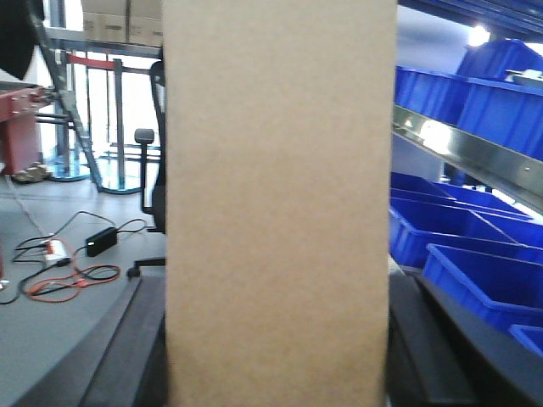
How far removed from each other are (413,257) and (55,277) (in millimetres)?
1558

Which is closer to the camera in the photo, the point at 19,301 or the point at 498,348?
the point at 498,348

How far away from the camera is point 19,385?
4.448 feet

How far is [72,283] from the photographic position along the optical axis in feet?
6.284

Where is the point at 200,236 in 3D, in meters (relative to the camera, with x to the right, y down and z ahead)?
(-0.015, 0.010, 0.091)

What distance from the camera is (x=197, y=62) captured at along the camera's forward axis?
9.1 cm

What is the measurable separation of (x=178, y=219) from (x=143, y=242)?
239.2 cm

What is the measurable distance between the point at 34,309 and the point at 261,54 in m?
1.958

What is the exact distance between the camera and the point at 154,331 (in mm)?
84

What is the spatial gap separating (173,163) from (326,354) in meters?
0.053

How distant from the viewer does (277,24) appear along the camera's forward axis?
91mm

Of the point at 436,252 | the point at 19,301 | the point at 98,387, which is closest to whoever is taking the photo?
the point at 98,387

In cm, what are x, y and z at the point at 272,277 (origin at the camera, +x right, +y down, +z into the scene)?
(0.0, 2.0, 9.5)

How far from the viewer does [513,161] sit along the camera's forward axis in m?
0.938

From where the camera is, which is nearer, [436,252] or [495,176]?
[495,176]

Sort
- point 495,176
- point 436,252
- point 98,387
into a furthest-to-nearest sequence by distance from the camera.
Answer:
1. point 436,252
2. point 495,176
3. point 98,387

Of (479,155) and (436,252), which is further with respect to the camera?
(436,252)

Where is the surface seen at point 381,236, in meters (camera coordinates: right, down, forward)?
(0.023, 0.010, 0.092)

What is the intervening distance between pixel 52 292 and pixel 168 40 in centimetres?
203.2

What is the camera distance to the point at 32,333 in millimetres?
1583

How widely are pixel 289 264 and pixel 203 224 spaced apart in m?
0.021

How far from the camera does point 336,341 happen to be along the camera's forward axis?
9.3 cm

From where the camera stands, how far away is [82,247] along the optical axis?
7.342 feet
